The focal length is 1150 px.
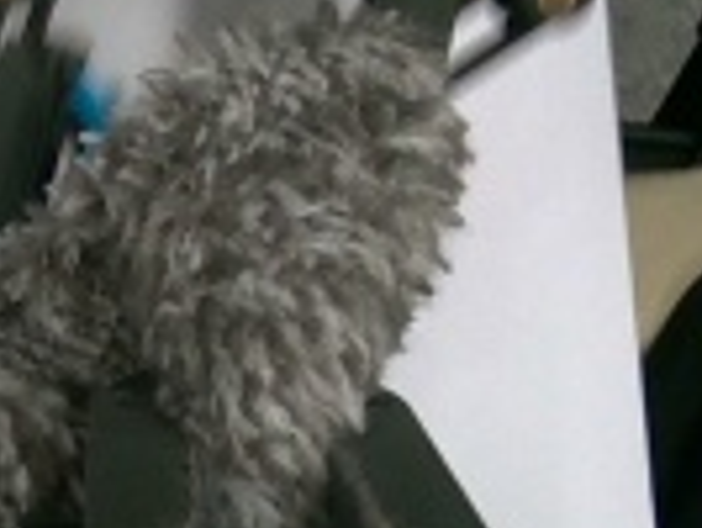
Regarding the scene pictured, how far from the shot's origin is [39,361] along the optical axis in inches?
4.34

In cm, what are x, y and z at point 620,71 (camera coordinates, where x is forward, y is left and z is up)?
(110.6, -23.2, 16.8)

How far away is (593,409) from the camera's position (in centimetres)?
21.4

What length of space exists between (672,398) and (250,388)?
262mm

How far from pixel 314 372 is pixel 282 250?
11 millimetres

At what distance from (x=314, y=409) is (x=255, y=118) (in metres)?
0.029

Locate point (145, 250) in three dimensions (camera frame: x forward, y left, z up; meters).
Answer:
(0.103, 0.019, 0.001)

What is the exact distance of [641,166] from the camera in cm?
48.5

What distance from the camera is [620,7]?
3.723 ft

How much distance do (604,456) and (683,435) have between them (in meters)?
0.125

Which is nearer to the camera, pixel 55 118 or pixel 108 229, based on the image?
pixel 108 229

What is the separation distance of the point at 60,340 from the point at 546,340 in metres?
0.124

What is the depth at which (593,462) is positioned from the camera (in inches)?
8.25

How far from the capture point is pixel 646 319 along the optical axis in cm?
35.4

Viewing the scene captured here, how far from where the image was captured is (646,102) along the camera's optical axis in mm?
1099

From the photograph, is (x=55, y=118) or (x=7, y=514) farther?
(x=55, y=118)

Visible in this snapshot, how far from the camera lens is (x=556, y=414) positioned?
211 mm

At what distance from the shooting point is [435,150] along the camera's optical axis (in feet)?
0.353

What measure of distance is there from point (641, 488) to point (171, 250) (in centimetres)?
13.5

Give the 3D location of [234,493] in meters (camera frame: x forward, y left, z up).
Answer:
(0.089, 0.009, -0.018)
